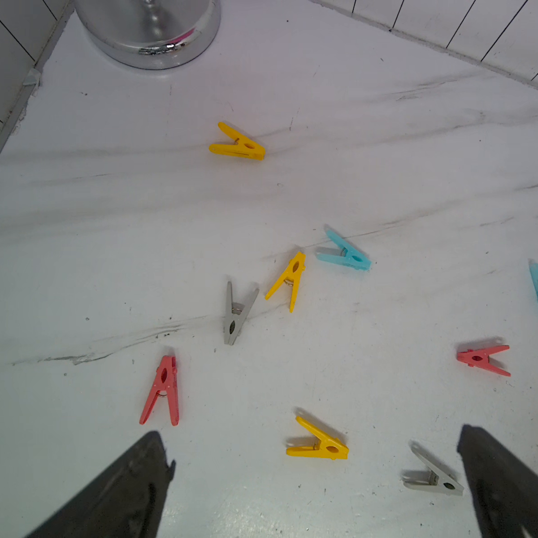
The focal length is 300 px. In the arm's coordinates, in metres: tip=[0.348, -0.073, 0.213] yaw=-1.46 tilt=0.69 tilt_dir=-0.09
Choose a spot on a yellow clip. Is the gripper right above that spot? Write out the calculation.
Yellow clip: at (245, 148)
Spot straight below the gripper: (269, 370)
Offset right in the image ≈ -0.031 m
Offset up in the image ≈ 0.211 m
Image right, in the arm's axes = (cos(yaw), sin(yaw)) = (cos(-1.46), sin(-1.46)) = (0.111, -0.994)
Image up, in the arm's axes = (-sin(yaw), cos(yaw)) = (0.994, 0.111)
Move = offset right × image right + offset up × image up = -0.031 × (0.111, -0.994) + 0.211 × (0.994, 0.111) = (0.206, 0.054) m
Target = tip + move = (0.348, -0.073) + (0.206, 0.054) = (0.554, -0.019) m
Length of the move = √(0.206² + 0.054²) = 0.213 m
Lined up (within 0.02 m)? 0.213 ≥ 0.02, so no
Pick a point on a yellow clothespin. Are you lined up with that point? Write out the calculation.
Yellow clothespin: at (296, 267)
Spot straight below the gripper: (269, 370)
Offset right in the image ≈ 0.025 m
Offset up in the image ≈ 0.094 m
Image right, in the arm's axes = (cos(yaw), sin(yaw)) = (cos(-1.46), sin(-1.46)) = (0.111, -0.994)
Image up, in the arm's axes = (-sin(yaw), cos(yaw)) = (0.994, 0.111)
Move = offset right × image right + offset up × image up = 0.025 × (0.111, -0.994) + 0.094 × (0.994, 0.111) = (0.096, -0.014) m
Target = tip + move = (0.348, -0.073) + (0.096, -0.014) = (0.444, -0.087) m
Length of the move = √(0.096² + (-0.014)²) = 0.097 m
Lined up (within 0.02 m)? 0.097 ≥ 0.02, so no
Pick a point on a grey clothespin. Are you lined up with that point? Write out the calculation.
Grey clothespin: at (236, 310)
Spot straight below the gripper: (269, 370)
Offset right in the image ≈ -0.033 m
Offset up in the image ≈ 0.052 m
Image right, in the arm's axes = (cos(yaw), sin(yaw)) = (cos(-1.46), sin(-1.46)) = (0.111, -0.994)
Image up, in the arm's axes = (-sin(yaw), cos(yaw)) = (0.994, 0.111)
Move = offset right × image right + offset up × image up = -0.033 × (0.111, -0.994) + 0.052 × (0.994, 0.111) = (0.048, 0.039) m
Target = tip + move = (0.348, -0.073) + (0.048, 0.039) = (0.396, -0.034) m
Length of the move = √(0.048² + 0.039²) = 0.062 m
Lined up (within 0.02 m)? 0.062 ≥ 0.02, so no
